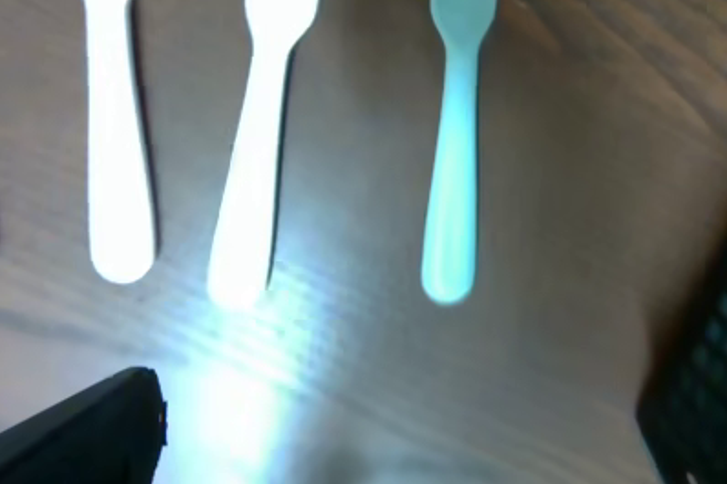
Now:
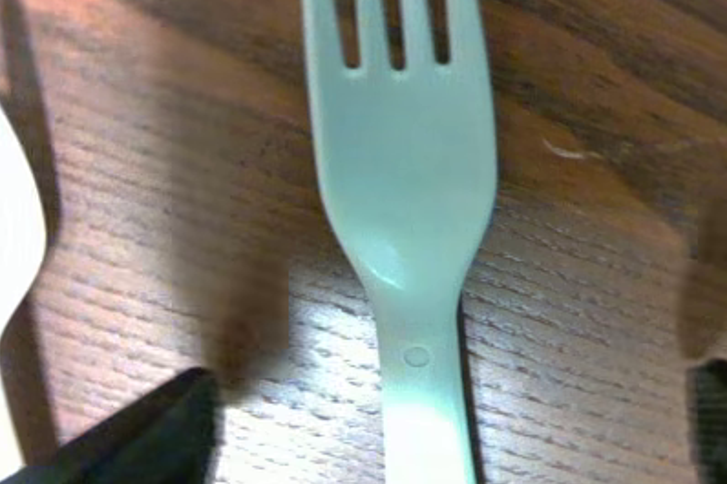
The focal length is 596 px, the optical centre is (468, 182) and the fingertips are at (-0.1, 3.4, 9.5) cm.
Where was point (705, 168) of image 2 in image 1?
[571, 17]
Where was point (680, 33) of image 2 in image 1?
out of view
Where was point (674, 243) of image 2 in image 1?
[558, 46]
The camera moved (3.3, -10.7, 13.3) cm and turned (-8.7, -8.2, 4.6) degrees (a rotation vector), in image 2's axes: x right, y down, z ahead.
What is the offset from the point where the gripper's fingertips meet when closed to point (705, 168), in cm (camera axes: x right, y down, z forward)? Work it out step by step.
In image 1: (571, 17)
Lens distortion: small
Corrected for the turn = (571, 17) rotated by (8.7, 8.2, -4.6) degrees = (652, -106)
Shift in y = -106 − 168 = -274 px
Pixels from centre = -106 − 182 = -288 px
Depth = (focal length × move down − pixels from centre × move ahead) / shift = (596 × (-10.7) − (-288) × 13.3) / (-274) = (-6377.2 − (-3830.4)) / (-274) = -2546.8 / (-274) = 9.3 cm
Right of the camera = (x − centre x) × depth / focal length = (705 − 468) × 9.3 / 596 = 3.7 cm
Down from the camera = (y − centre y) × depth / focal length = (168 − 182) × 9.3 / 596 = -0.2 cm
From the fingertips = (right, down, depth) − fingertips = (3.7, -0.2, 9.3) − (-0.1, 3.4, 9.5) = (3.8, -3.6, -0.2) cm
If I closed now, would that point be between the fingertips? no
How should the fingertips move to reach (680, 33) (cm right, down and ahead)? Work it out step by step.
In image 1: out of view, so can't triangulate
Depth ≈ 8.5 cm
Right of the camera = (x − centre x) × depth / focal length = (680 − 468) × 8.5 / 596 = 3.0 cm
Down from the camera = (y − centre y) × depth / focal length = (33 − 182) × 8.5 / 596 = -2.1 cm
From the fingertips = (right, down, depth) − fingertips = (3.0, -2.1, 8.5) − (-0.1, 3.4, 9.5) = (3.1, -5.5, -1.0) cm
If I closed now, would that point be between the fingertips? no
